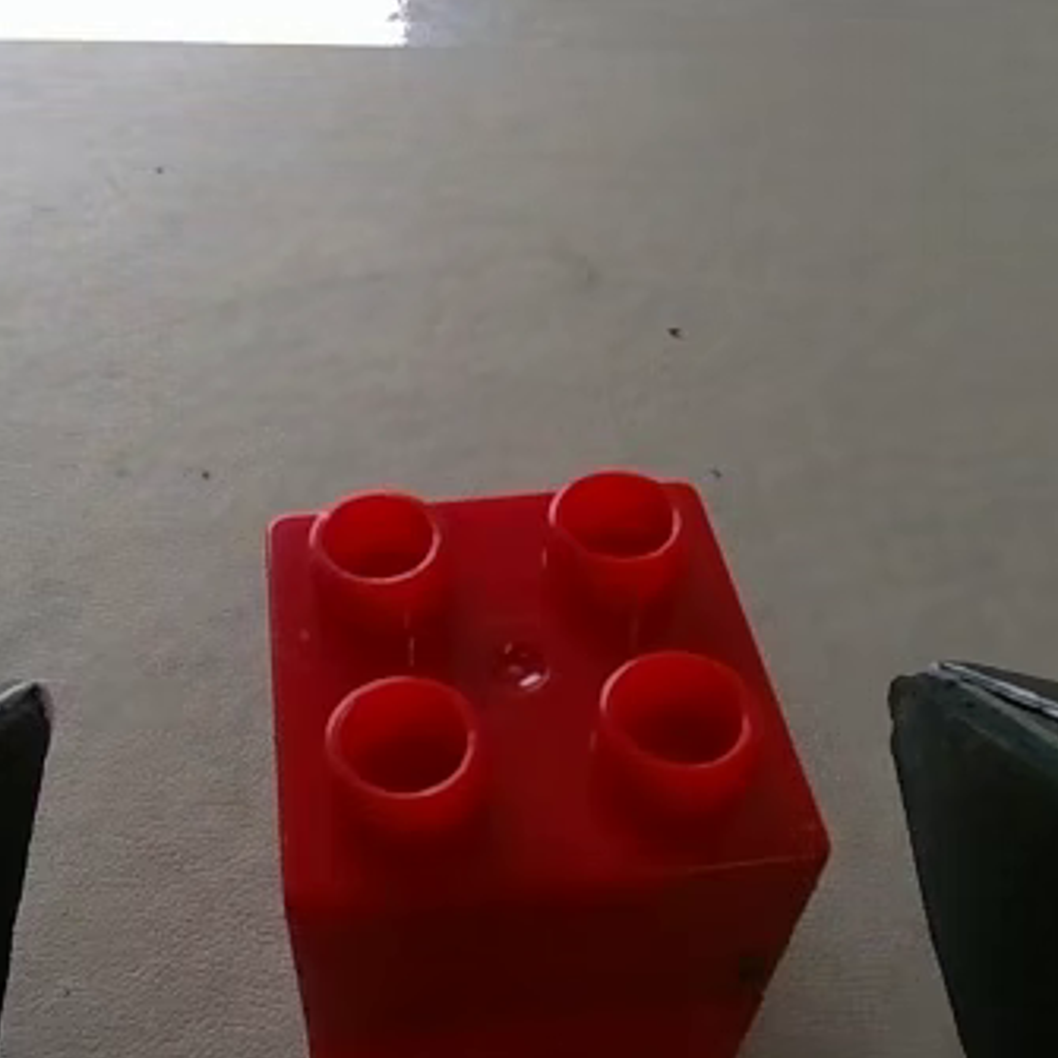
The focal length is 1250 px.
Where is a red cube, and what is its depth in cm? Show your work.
Pixel: (557, 838)
Edge pixels: (282, 823), (797, 764)
Apparent size = √((797 − 282)² + (823 − 764)²) = 518 px
Real size ≈ 3.2 cm
Depth = focal length × real size ÷ apparent size = 1250 × 3.2 ÷ 518 = 7.7 cm
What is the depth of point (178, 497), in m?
0.14
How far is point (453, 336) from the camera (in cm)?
15.8
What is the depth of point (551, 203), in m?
0.17
